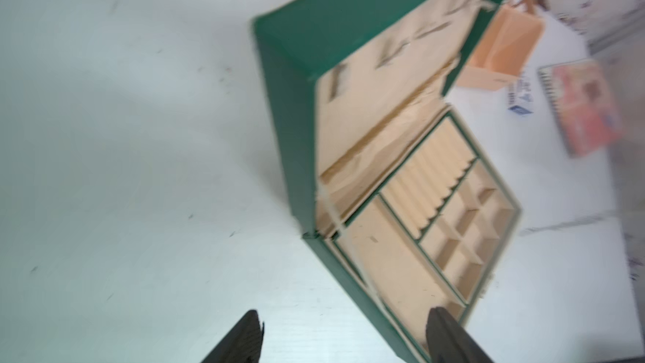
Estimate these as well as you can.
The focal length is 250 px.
To get the tool pointing straight at the lid, which way do I go and by how much? Answer in cm.
=> Right: 0.8 cm, up: 7.6 cm
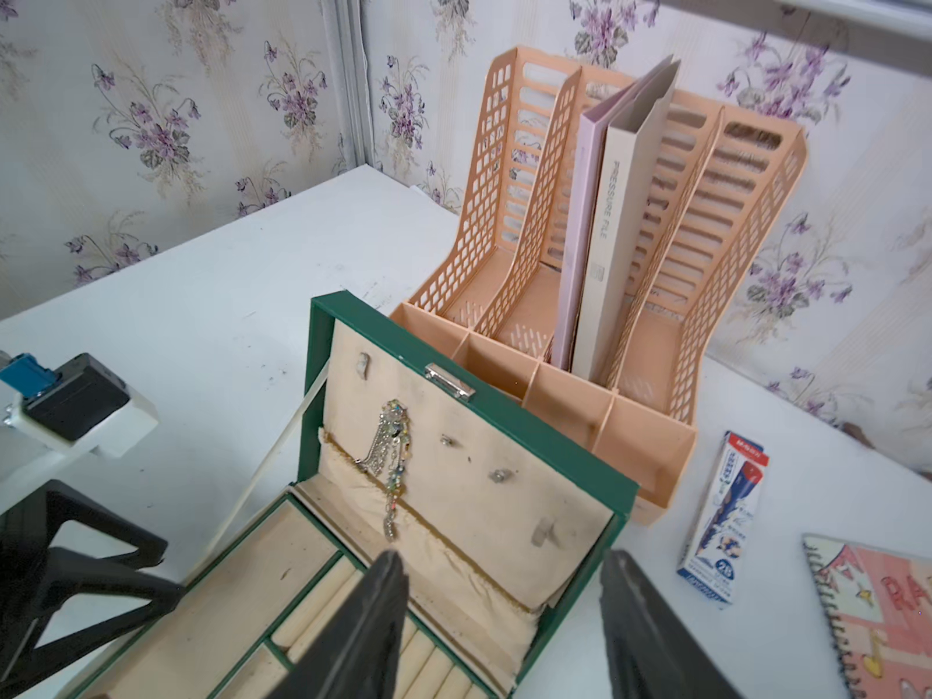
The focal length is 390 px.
To get the tool pointing straight at the pink folder, which way do I go and by how much? Answer in cm.
=> Right: 6.4 cm, up: 9.9 cm
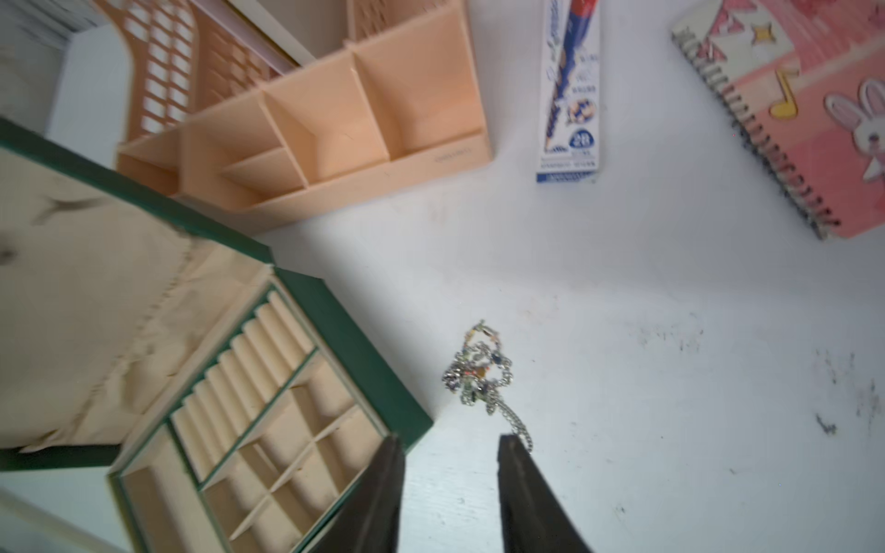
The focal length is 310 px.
To get the tool pointing straight at the notebook, which way do I go and by how much? Answer in cm.
=> Right: 24.6 cm, up: 11.9 cm
